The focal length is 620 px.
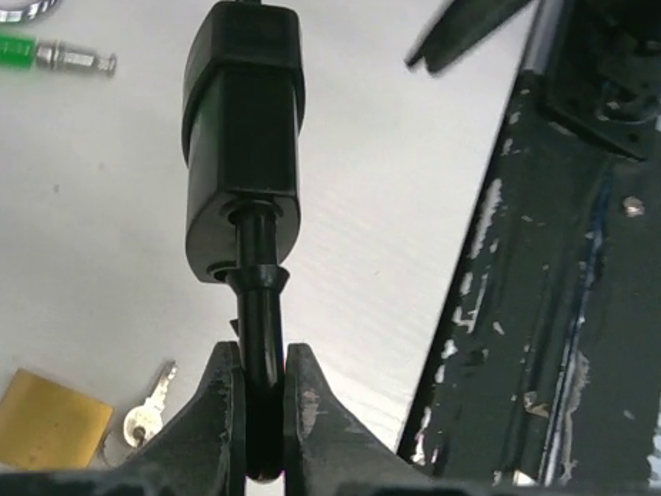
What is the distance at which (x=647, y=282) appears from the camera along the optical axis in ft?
1.085

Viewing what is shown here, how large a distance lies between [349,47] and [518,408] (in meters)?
0.193

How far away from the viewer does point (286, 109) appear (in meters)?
0.132

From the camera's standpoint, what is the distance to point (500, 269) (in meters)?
0.304

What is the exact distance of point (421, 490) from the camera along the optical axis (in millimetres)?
34

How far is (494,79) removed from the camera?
1.139ft

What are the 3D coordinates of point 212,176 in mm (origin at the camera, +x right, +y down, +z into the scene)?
(-24, -14, 125)

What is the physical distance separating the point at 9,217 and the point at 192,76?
0.133 meters

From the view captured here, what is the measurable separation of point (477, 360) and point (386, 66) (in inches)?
6.06

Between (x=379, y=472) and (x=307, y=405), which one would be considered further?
(x=307, y=405)

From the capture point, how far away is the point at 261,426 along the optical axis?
0.091m

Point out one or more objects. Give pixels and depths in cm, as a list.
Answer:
- brass padlock [43, 420]: 20.2 cm
- small silver key [149, 410]: 22.5 cm

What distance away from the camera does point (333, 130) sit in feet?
0.980

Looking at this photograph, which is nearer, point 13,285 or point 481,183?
point 13,285

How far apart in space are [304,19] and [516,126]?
124 mm

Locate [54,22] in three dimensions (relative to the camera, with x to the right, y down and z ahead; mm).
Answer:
(-122, -100, 266)

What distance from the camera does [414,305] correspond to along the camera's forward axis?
28.2 centimetres

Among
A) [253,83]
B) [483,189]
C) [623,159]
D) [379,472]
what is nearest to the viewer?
[379,472]
